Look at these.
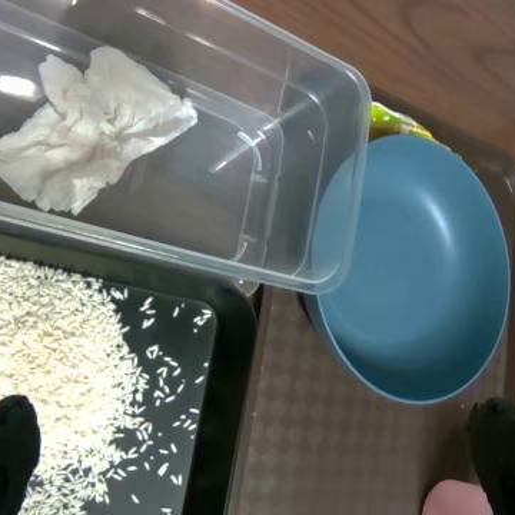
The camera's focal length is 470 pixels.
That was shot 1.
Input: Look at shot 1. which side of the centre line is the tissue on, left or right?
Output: left
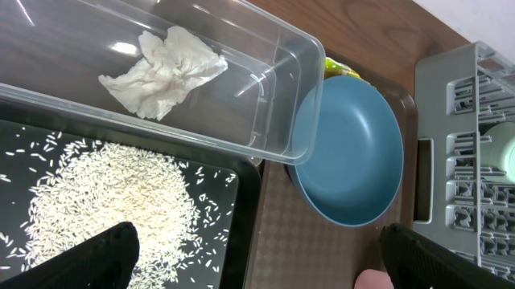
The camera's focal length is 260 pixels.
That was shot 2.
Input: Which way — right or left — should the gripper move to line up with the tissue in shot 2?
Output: left
